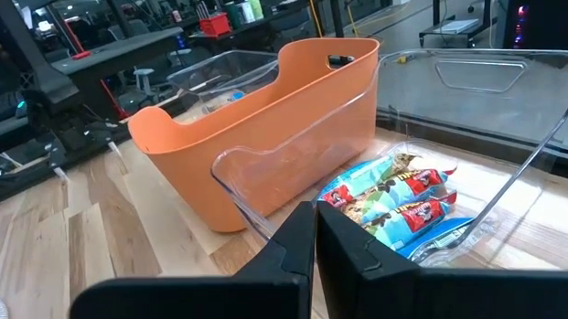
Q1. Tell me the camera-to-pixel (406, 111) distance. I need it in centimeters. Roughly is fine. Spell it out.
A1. thirty-eight centimetres

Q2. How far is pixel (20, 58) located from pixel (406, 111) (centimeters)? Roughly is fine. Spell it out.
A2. sixty-four centimetres

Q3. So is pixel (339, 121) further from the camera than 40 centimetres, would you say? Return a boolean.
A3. false

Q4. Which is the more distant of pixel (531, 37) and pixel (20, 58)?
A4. pixel (531, 37)

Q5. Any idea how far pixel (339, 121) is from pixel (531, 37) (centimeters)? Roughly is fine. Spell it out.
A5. two hundred eighty-five centimetres

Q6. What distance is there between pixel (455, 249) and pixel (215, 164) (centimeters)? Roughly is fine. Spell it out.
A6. nineteen centimetres

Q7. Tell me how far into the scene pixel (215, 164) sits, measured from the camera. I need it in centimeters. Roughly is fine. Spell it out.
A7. twenty-five centimetres

